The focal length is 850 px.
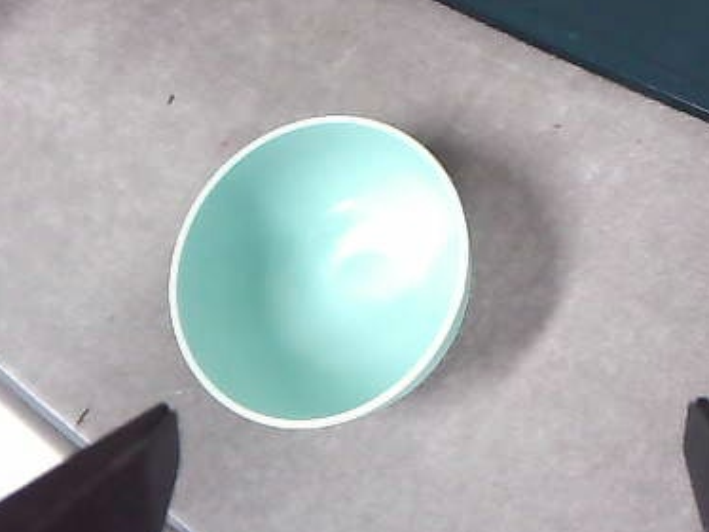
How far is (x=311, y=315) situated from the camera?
372 millimetres

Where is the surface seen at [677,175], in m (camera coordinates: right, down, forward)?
(0.129, -0.036, 0.330)

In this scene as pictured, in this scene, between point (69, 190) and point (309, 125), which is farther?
point (69, 190)

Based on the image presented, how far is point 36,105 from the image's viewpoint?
0.47 metres

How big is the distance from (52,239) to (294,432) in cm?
16.7

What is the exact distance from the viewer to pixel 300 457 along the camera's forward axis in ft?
1.18

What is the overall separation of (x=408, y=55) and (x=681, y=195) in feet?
0.46

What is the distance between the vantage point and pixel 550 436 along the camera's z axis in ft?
1.06

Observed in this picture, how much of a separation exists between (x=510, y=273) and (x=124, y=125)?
217mm

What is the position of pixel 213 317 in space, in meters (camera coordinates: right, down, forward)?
(-0.057, 0.021, 0.357)

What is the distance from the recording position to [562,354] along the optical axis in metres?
0.33

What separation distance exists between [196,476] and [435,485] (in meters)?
0.11

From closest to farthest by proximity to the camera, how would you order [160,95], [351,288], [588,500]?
[588,500]
[351,288]
[160,95]

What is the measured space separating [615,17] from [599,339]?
5.47 inches

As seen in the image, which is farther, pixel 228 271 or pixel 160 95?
pixel 160 95

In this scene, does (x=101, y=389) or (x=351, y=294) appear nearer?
(x=351, y=294)

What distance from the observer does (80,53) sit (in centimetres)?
46.7

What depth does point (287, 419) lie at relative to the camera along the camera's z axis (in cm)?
31.7

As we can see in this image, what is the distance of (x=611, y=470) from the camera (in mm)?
312

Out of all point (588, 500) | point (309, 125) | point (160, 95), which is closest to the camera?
point (588, 500)

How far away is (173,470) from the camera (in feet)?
0.42

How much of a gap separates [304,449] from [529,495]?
9.6 cm

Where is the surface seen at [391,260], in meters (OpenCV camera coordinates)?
(0.016, -0.002, 0.367)
